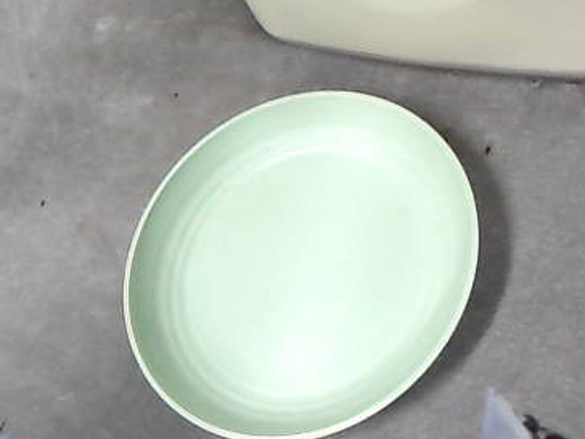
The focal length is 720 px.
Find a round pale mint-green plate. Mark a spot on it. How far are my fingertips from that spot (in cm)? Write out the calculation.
Where the fingertips would meet: at (243, 423), depth ≈ 13.4 cm
Round pale mint-green plate: at (184, 196), depth ≈ 42.8 cm
Ahead = object depth − fingertip depth = 42.8 − 13.4 = 29.4 cm
Right of the fingertips ≈ -3.6 cm
Down from the fingertips ≈ -7.7 cm
Distance = √(ahead² + right² + down²) = √(29.4² + (-3.6)² + (-7.7)²) = 30.6 cm
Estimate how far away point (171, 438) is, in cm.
39.8
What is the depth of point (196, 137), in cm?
46.5
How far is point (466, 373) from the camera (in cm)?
34.3
